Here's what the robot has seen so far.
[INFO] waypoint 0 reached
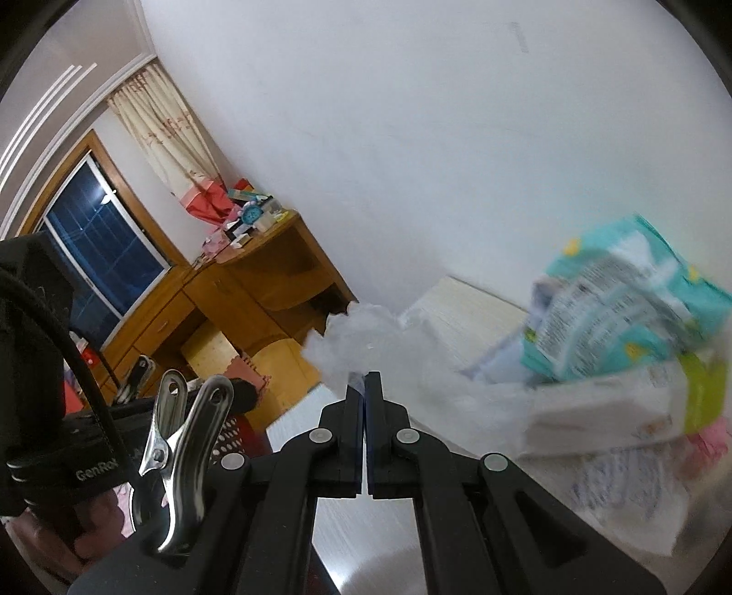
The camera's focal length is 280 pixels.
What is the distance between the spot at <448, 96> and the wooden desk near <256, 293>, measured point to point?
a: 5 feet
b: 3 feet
a
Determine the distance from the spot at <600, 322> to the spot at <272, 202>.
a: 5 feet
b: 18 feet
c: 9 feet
a
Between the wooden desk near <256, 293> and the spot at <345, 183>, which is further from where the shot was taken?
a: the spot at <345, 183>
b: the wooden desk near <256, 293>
b
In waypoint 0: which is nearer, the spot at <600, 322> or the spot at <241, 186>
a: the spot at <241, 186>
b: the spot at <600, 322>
b
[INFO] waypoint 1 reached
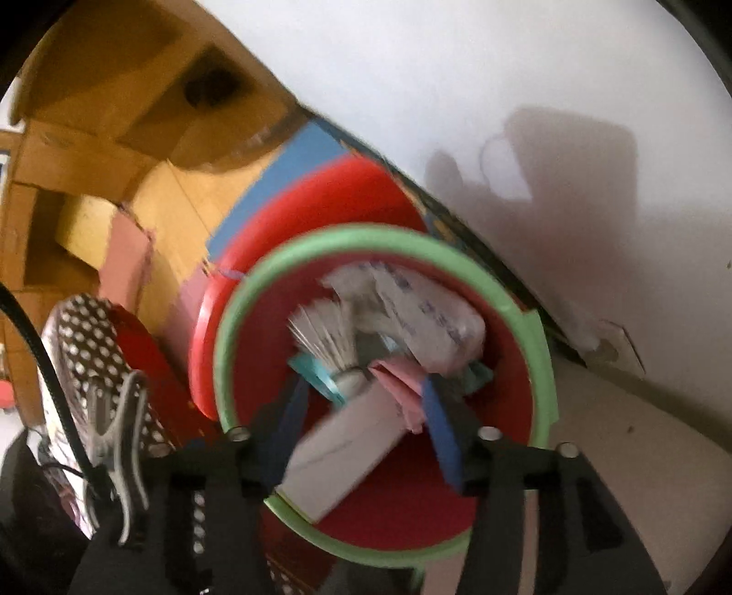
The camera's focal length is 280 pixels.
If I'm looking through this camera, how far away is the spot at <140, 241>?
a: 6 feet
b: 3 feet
b
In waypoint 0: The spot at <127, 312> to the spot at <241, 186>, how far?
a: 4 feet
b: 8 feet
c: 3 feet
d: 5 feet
d
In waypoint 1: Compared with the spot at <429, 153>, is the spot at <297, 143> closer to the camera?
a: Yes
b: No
b
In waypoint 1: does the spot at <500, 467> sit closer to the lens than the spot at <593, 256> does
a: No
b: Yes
b
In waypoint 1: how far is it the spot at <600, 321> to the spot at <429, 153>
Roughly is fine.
1 foot
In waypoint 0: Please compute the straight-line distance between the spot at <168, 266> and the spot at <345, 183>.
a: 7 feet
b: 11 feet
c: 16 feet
a
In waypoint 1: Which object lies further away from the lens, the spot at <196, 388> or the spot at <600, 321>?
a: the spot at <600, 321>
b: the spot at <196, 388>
a
